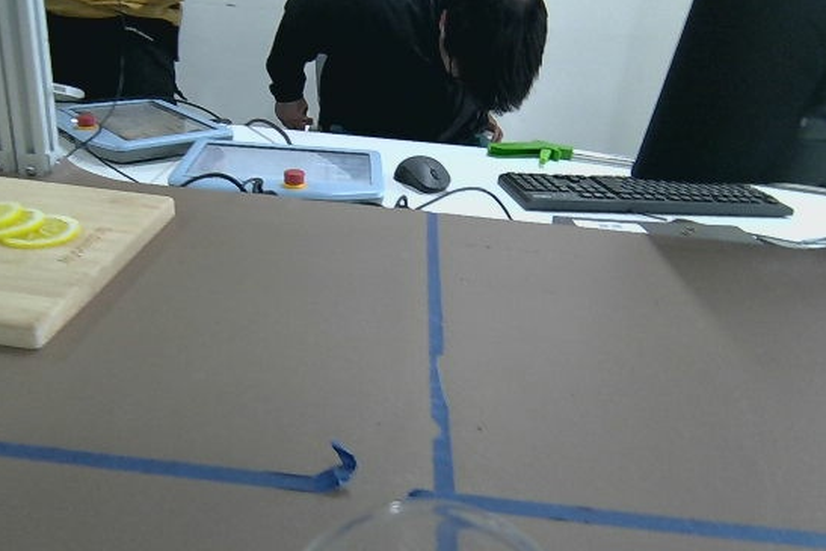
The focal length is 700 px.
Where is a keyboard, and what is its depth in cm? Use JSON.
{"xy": [573, 193], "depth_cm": 106.7}
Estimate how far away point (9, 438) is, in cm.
34.2
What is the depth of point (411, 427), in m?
0.38
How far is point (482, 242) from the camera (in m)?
0.63
